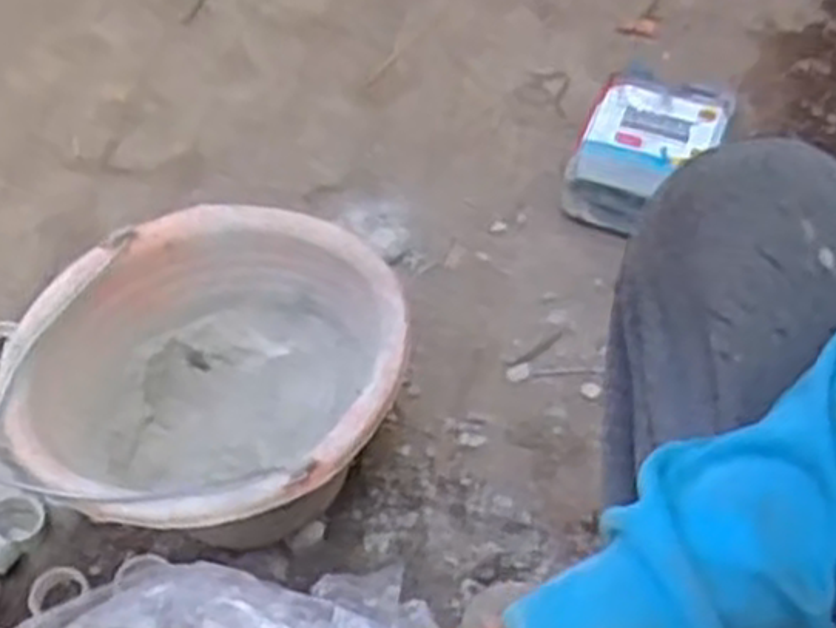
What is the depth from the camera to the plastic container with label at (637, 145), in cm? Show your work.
Edges: (675, 84), (608, 232)
Real span across the view ≈ 15.1 cm
Apparent span = √((675 − 608)² + (232 − 84)²) = 162 px
Focal length ≈ 1140 px
Distance = focal length × real span ÷ apparent span = 1140 × 15.1 ÷ 162 = 106.3 cm
